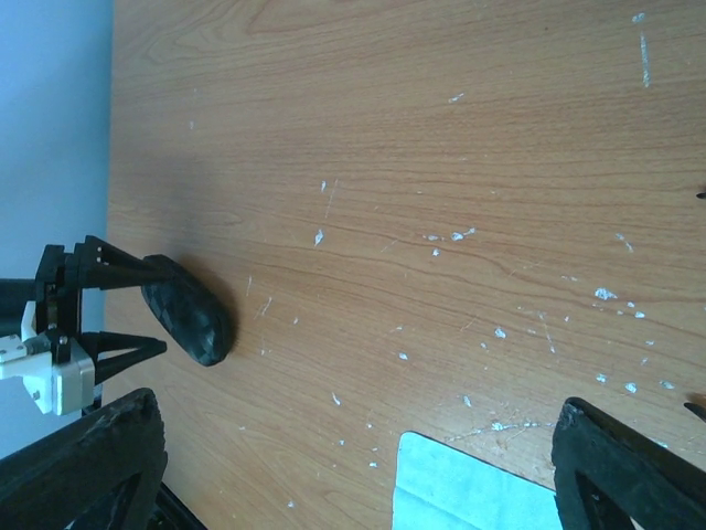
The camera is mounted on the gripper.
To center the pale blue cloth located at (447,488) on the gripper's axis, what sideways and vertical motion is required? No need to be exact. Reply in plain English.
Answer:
In the gripper's frame, pointing the fingers straight at the pale blue cloth located at (447,488) calls for a shift of 5 centimetres to the right and 17 centimetres down.
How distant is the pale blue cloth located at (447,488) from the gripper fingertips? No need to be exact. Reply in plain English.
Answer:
The pale blue cloth is located 20 centimetres from the end effector's fingertips.
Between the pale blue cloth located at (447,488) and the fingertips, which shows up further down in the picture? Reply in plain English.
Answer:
The pale blue cloth located at (447,488) is further down in the picture.
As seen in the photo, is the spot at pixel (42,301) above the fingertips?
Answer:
Yes.
